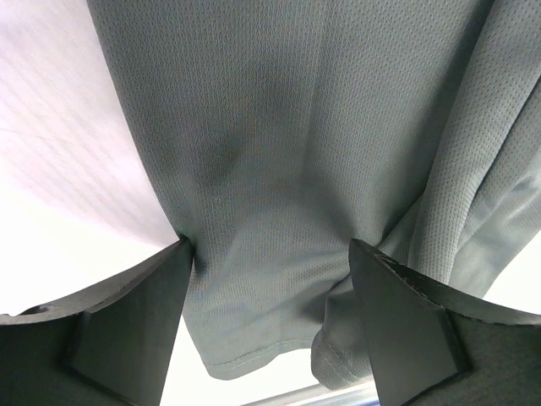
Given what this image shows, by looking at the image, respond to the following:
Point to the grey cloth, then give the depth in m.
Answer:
(279, 169), 0.127 m

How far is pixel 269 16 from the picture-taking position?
0.295 feet

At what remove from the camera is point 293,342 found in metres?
0.219

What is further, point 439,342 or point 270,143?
point 270,143

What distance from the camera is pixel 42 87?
9.6 centimetres

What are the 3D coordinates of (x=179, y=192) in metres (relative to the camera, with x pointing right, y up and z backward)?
(-0.031, 0.008, -0.124)

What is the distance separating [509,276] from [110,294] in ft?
0.782

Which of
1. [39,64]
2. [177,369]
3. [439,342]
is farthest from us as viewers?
[177,369]

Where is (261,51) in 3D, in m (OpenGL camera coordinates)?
(0.000, 0.047, -0.096)

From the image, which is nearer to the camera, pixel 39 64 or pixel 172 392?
pixel 39 64

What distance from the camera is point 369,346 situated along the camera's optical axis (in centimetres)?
11.9

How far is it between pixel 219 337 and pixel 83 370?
13.1 cm

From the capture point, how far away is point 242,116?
11.0cm

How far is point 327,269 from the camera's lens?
0.171m

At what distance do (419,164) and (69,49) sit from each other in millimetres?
130

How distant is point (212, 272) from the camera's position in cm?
15.0

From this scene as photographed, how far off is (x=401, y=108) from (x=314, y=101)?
3.3 cm

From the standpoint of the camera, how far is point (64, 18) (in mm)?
85
